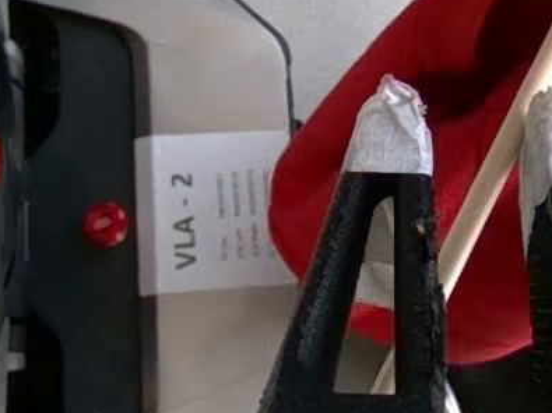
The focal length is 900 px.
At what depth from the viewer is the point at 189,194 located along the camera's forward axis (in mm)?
600

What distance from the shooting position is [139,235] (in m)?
0.597

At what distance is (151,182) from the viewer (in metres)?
0.602

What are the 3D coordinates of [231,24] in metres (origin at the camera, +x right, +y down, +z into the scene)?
(-0.029, -0.125, 0.621)

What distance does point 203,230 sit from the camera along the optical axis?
1.957 ft

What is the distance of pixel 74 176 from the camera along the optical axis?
60.6cm

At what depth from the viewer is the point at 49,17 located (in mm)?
621

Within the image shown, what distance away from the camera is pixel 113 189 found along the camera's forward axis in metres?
0.604

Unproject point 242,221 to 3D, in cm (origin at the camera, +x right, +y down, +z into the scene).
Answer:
(-1.9, 0.8, 59.7)

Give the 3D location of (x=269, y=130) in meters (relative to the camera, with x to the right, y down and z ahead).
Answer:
(-0.003, -0.052, 0.609)

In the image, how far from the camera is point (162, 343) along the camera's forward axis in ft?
1.921

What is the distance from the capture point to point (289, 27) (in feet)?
2.918
